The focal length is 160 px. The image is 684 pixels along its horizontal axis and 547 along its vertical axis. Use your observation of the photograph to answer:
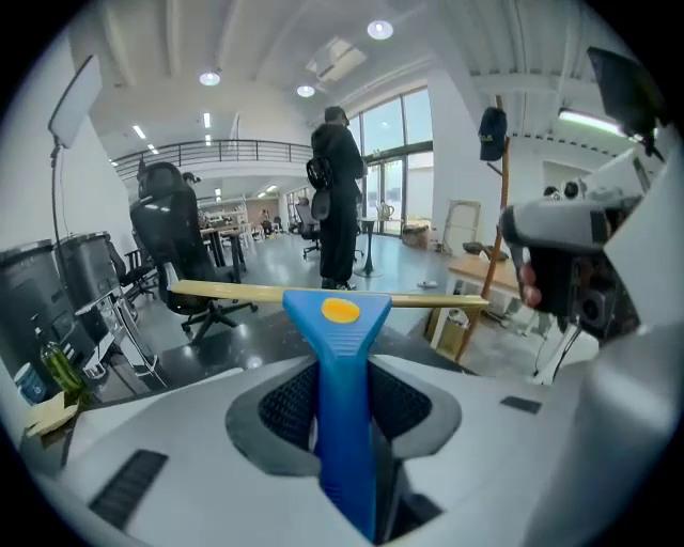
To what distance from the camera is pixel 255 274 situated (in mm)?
2377

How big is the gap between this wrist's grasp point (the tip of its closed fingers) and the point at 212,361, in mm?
314

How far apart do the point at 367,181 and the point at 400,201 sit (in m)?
1.480

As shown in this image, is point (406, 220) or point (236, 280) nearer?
point (236, 280)

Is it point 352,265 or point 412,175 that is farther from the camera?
point 412,175

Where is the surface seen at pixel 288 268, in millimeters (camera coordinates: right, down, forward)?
(-876, -117, 2600)

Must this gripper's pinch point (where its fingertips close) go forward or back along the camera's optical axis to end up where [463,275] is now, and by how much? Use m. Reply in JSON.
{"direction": "forward", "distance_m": 0.834}

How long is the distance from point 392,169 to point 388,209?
10.733 feet

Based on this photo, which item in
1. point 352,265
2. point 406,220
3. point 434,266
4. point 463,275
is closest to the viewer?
point 463,275

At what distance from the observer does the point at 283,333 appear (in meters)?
0.326

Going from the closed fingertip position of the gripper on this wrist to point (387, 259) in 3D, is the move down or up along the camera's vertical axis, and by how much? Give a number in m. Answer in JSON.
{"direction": "up", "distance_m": 0.354}

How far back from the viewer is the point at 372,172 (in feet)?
15.362

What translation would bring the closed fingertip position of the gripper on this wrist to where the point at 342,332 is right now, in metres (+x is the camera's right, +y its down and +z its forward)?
(-0.007, -0.017, -0.011)

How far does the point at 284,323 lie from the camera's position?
14.14 inches

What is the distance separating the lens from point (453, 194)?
9.680ft

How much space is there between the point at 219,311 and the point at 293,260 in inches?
81.60

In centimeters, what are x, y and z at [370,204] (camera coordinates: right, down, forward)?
(100.0, -242.5, 517.3)

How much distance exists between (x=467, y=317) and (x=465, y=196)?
2.989 metres

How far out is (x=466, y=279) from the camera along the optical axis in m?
0.930

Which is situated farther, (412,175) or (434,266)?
(412,175)

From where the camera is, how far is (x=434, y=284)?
173.9 cm

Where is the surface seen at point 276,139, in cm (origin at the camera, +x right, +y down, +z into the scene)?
(-231.5, -490.6, 454.1)

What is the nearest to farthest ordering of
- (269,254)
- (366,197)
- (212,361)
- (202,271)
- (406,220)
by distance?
1. (212,361)
2. (202,271)
3. (269,254)
4. (406,220)
5. (366,197)

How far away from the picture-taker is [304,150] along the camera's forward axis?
507.4 centimetres

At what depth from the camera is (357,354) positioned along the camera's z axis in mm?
90

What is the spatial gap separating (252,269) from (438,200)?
4.232m

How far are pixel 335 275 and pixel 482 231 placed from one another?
3.313m
